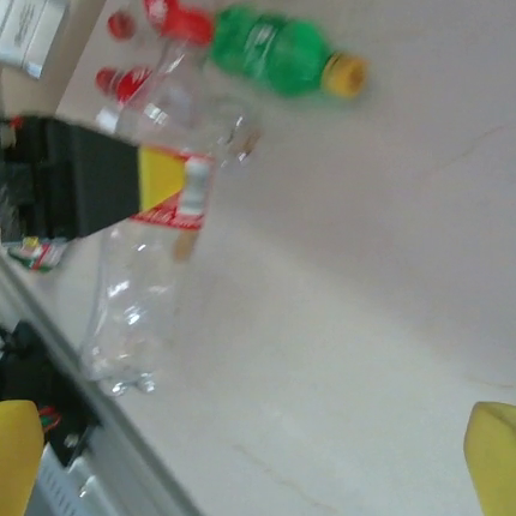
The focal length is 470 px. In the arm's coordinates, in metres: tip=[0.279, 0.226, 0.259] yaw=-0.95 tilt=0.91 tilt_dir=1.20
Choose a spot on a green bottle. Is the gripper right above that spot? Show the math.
Green bottle: at (274, 51)
Spot straight below the gripper: (478, 395)
Error right in the picture: about -0.108 m
Error up in the picture: about 0.254 m
Picture right, in the arm's axes = (cos(yaw), sin(yaw)) = (cos(-0.95), sin(-0.95)) = (0.582, -0.813)
Picture up, in the arm's axes = (-sin(yaw), cos(yaw)) = (0.813, 0.582)
Move = error right * picture right + error up * picture up = -0.108 * (0.582, -0.813) + 0.254 * (0.813, 0.582) = (0.144, 0.236) m
Target = tip + move = (0.279, 0.226) + (0.144, 0.236) = (0.423, 0.462) m
Distance to move = sqrt(0.144^2 + 0.236^2) = 0.276 m
Lined up (within 0.02 m)? 0.276 >= 0.02, so no
